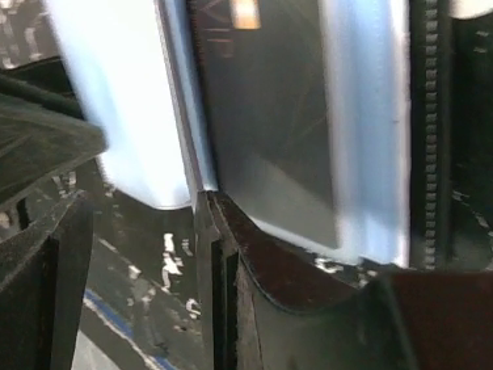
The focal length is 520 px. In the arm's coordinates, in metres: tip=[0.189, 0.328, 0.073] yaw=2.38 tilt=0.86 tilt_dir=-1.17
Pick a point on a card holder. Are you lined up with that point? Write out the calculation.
Card holder: pixel (262, 64)
Spot straight below the gripper: (236, 144)
Gap right in the picture ≈ 0.008 m
Gap up in the picture ≈ 0.032 m
Picture right, in the arm's axes = (cos(yaw), sin(yaw)) = (cos(2.38), sin(2.38)) = (-0.724, 0.690)
Picture up, in the arm's axes = (-sin(yaw), cos(yaw)) = (-0.690, -0.724)
Move = gap right × picture right + gap up × picture up = 0.008 × (-0.724, 0.690) + 0.032 × (-0.690, -0.724) = (-0.028, -0.018) m
Target = tip + move = (0.189, 0.328) + (-0.028, -0.018) = (0.161, 0.310) m
Distance to move = √((-0.028)² + (-0.018)²) = 0.033 m
Lined up (within 0.02 m)? 0.033 ≥ 0.02, so no
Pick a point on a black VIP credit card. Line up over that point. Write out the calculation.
Black VIP credit card: pixel (256, 19)
Spot straight below the gripper: (236, 144)
Gap right in the picture ≈ 0.004 m
Gap up in the picture ≈ 0.045 m
Picture right, in the arm's axes = (cos(yaw), sin(yaw)) = (cos(2.38), sin(2.38)) = (-0.724, 0.690)
Picture up, in the arm's axes = (-sin(yaw), cos(yaw)) = (-0.690, -0.724)
Move = gap right × picture right + gap up × picture up = 0.004 × (-0.724, 0.690) + 0.045 × (-0.690, -0.724) = (-0.034, -0.030) m
Target = tip + move = (0.189, 0.328) + (-0.034, -0.030) = (0.155, 0.298) m
Distance to move = √((-0.034)² + (-0.030)²) = 0.045 m
Lined up before the move (within 0.02 m)? 0.045 ≥ 0.02, so no
